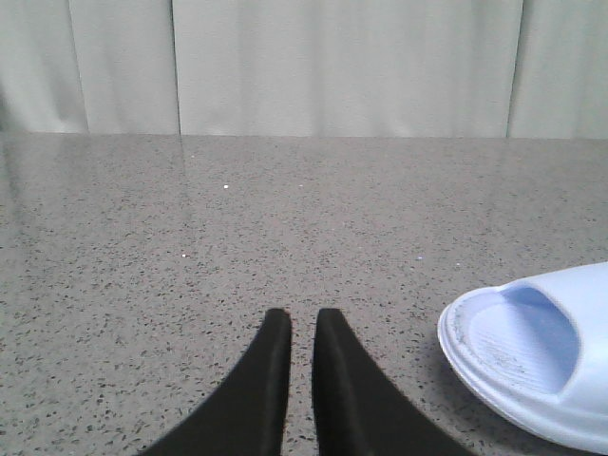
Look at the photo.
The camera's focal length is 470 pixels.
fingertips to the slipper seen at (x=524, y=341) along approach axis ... 3.3 in
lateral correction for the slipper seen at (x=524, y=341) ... Right
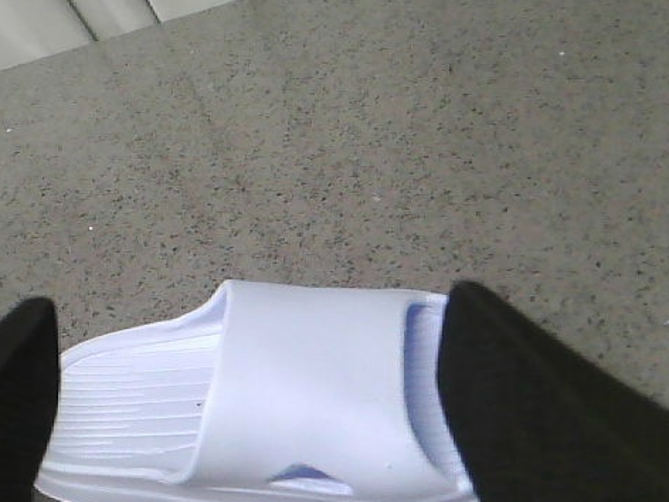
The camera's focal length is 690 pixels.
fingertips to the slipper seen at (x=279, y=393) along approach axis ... 4.7 in
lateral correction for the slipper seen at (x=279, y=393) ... Right
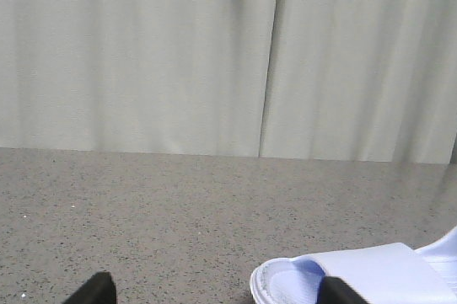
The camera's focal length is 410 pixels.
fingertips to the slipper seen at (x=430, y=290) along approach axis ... 5.1 in
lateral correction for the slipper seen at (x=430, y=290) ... Right
